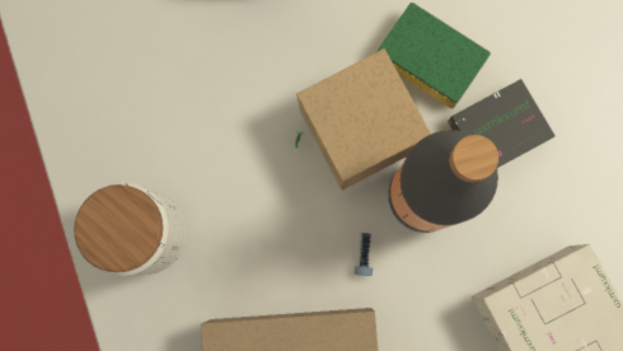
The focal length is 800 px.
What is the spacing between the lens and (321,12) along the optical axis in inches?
33.81

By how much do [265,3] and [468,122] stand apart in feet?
0.83

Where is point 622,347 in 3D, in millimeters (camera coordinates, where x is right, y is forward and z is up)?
(286, 745, -158)

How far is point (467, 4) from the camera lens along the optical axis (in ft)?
2.81

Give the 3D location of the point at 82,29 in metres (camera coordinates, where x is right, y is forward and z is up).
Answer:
(-0.250, 0.864, 0.158)

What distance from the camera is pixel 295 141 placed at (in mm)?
844

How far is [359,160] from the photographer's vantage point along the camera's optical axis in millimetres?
745

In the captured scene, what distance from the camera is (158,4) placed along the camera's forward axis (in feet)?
2.84

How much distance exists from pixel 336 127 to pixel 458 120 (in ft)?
0.46

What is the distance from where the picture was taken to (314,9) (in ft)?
2.82

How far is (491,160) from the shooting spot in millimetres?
534

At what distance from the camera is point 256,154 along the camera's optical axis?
84.4 centimetres

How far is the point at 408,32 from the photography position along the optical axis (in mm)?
816

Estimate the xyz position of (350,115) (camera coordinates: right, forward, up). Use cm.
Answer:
(3.6, 75.0, 5.7)
